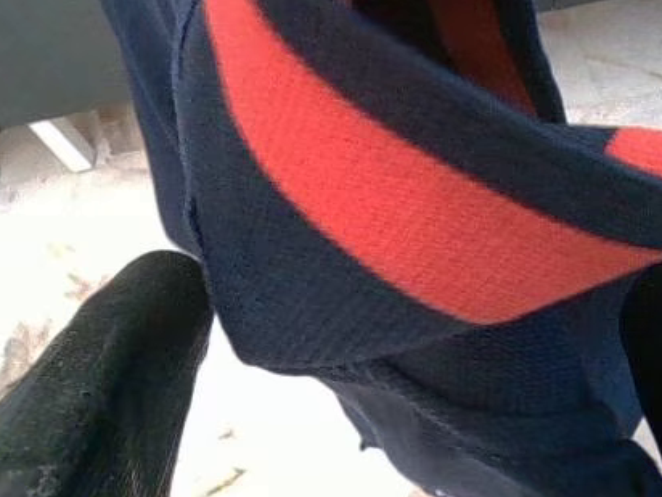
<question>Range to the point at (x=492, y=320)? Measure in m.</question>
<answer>0.074 m</answer>
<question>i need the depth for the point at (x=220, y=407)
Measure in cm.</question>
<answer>84.4 cm</answer>
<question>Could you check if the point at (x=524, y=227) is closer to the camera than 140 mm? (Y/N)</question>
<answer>Y</answer>
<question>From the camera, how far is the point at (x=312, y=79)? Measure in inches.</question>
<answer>2.5 in</answer>
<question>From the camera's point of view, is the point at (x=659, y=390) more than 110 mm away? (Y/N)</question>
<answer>N</answer>
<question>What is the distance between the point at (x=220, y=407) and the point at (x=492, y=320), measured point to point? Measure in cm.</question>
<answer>81.2 cm</answer>
